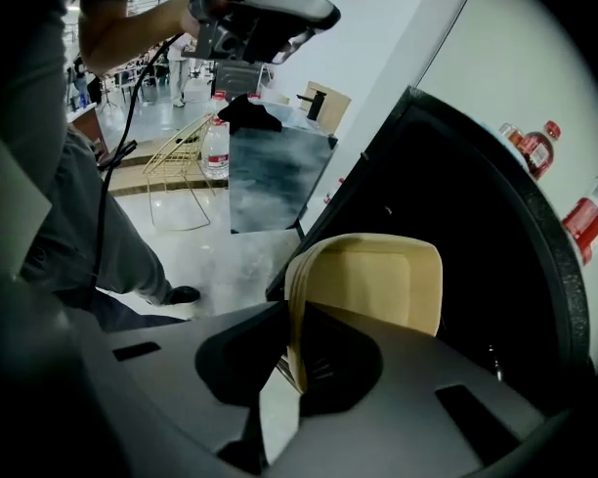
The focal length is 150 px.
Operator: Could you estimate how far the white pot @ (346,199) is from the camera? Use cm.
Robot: Can't see any white pot
Operator: Where in the image do you see any container, and how far from the camera (in cm)?
Robot: (372,283), 15.6 centimeters
